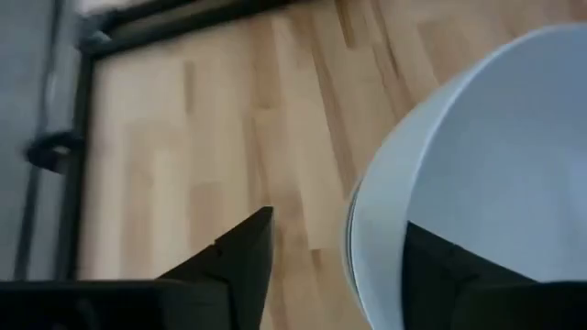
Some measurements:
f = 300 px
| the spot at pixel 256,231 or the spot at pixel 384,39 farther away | The spot at pixel 384,39 |
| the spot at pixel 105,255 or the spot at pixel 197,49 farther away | The spot at pixel 197,49 |
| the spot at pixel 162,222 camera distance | 31.3 cm |
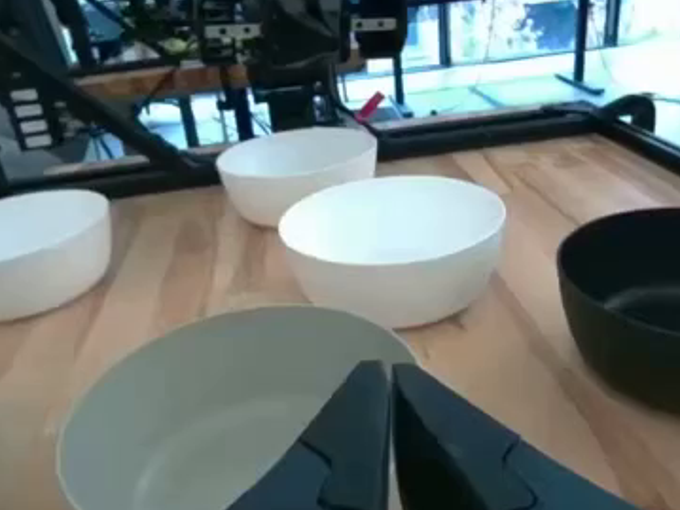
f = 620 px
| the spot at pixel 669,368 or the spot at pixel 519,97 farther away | The spot at pixel 519,97 |
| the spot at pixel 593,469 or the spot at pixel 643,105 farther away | The spot at pixel 643,105 |
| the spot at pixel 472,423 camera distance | 8.0 cm |
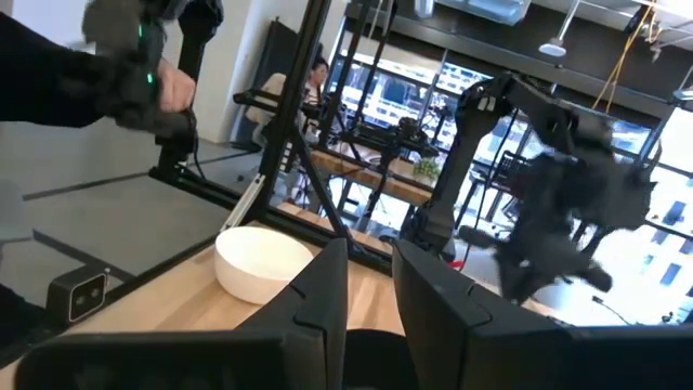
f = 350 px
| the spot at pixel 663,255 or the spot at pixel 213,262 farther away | The spot at pixel 663,255 |
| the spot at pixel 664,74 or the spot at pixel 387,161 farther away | The spot at pixel 664,74 |
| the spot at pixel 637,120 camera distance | 386.4 cm |
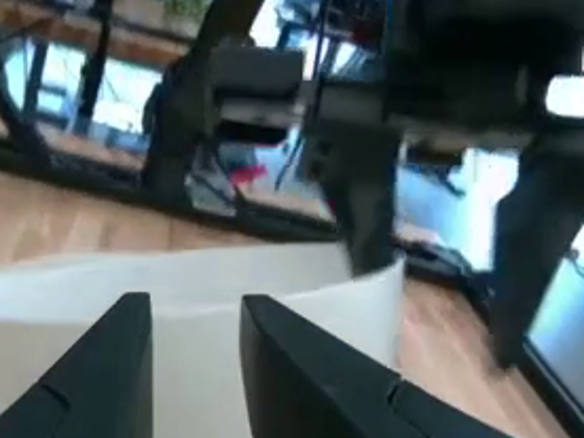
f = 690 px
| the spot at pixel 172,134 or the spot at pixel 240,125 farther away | The spot at pixel 172,134 |
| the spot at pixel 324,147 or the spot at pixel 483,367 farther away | The spot at pixel 483,367 |
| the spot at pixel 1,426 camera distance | 6.0 cm |
